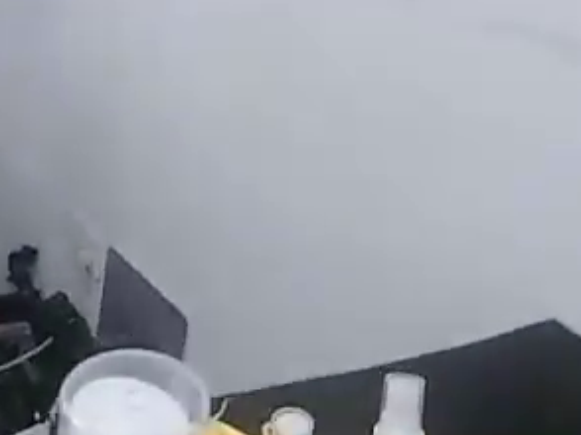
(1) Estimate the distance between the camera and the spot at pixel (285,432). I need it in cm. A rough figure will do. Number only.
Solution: 34
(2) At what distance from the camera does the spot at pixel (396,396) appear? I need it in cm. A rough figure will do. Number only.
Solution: 37
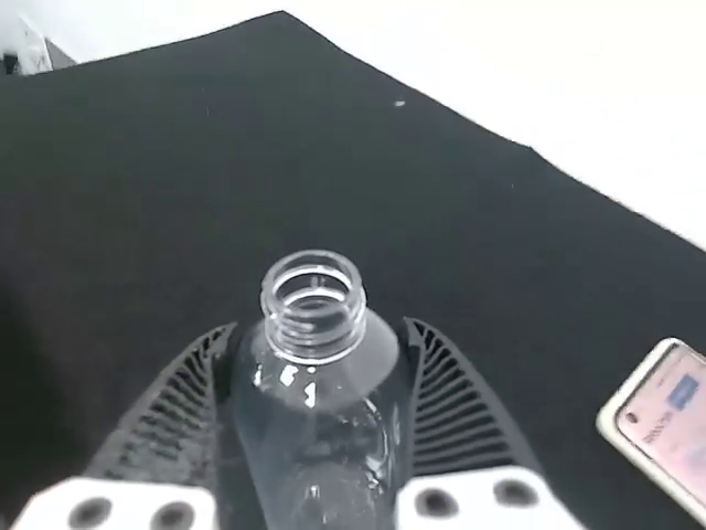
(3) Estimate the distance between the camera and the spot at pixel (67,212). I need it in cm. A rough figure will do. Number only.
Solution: 31
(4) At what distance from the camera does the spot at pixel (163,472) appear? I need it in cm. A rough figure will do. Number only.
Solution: 9
